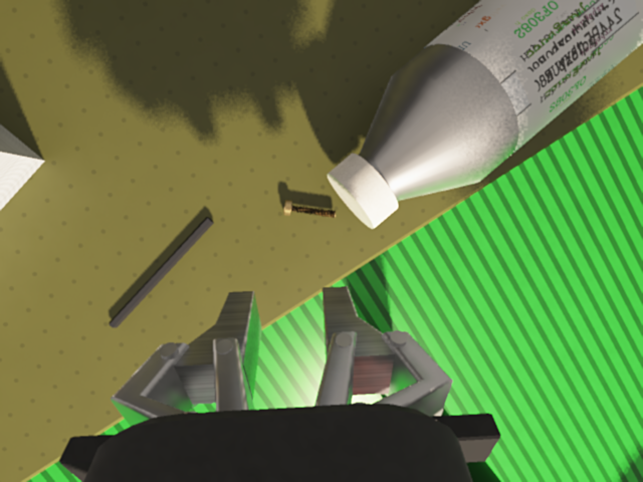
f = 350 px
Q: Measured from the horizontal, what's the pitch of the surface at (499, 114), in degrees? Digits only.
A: 16
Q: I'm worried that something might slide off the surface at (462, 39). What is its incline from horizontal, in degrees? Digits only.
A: 46
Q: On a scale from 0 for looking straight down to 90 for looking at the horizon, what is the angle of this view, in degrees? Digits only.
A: 7
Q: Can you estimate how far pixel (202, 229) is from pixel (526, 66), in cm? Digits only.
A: 15
